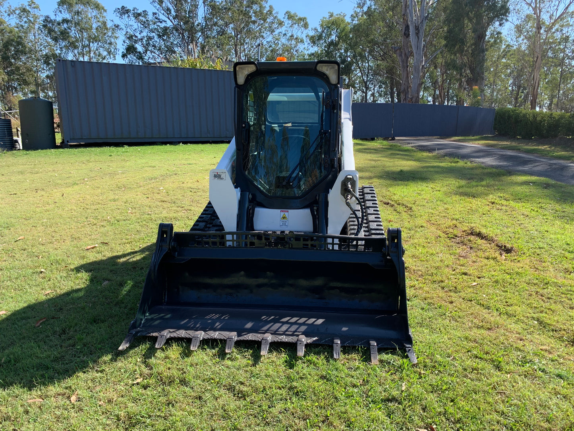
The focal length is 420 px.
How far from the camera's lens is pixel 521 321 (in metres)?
3.71

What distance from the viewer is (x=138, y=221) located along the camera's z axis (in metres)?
6.83

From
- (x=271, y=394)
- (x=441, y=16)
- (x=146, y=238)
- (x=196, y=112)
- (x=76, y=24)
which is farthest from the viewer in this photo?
(x=76, y=24)

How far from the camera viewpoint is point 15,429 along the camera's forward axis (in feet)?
8.21

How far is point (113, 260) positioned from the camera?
5.23 m

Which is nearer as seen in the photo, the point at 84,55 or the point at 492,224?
the point at 492,224

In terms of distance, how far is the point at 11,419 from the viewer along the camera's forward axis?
2584 mm

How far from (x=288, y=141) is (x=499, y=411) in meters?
3.18

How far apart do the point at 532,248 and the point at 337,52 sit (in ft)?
140

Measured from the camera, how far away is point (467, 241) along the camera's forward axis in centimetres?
585

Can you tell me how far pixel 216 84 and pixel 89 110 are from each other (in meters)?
5.55

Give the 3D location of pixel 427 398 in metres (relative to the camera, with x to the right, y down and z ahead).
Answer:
(0.91, 1.19, 2.72)

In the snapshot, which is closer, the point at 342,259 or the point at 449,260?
the point at 342,259

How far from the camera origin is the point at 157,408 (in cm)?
268

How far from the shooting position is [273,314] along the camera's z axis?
353 cm

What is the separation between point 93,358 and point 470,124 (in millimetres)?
31447

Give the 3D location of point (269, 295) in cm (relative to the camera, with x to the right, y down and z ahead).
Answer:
(-15, 71, 372)

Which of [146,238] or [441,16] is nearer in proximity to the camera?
[146,238]

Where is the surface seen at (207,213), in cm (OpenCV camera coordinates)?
(-96, -3, 506)

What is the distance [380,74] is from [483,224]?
4290 cm

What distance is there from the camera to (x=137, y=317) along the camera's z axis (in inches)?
134

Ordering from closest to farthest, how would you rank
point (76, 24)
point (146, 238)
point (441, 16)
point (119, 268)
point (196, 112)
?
point (119, 268) → point (146, 238) → point (196, 112) → point (441, 16) → point (76, 24)

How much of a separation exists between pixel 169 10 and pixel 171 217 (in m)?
41.4
